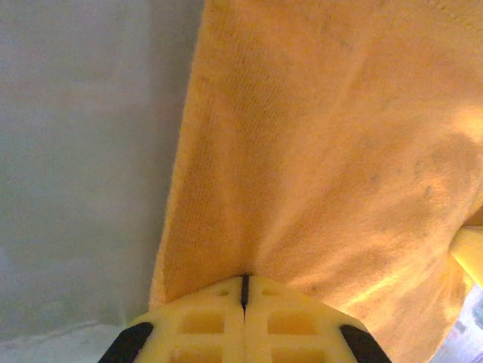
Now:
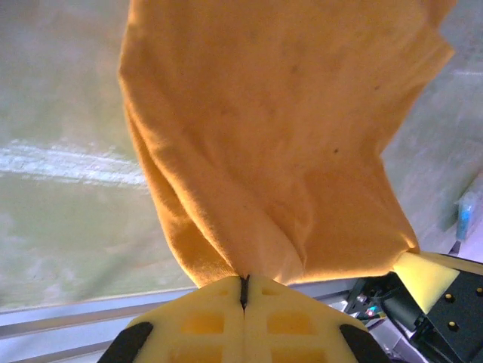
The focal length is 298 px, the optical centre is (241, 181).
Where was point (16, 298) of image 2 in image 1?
out of view
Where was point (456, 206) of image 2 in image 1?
out of view
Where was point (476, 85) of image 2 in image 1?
out of view
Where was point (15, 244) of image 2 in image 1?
out of view
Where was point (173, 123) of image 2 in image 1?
out of view
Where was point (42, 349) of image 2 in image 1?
out of view
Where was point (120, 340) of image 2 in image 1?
on the gripper
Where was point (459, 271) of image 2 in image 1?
out of view
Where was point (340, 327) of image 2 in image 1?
on the gripper
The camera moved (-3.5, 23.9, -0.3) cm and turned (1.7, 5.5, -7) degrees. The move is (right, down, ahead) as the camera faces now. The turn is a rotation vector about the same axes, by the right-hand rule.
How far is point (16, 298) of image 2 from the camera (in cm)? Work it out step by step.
Match in image 1: out of view, so can't triangulate
Estimated depth ~ 15.6 cm
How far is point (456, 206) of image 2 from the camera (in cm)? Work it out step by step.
Match in image 1: out of view, so can't triangulate
Estimated depth ~ 50.0 cm
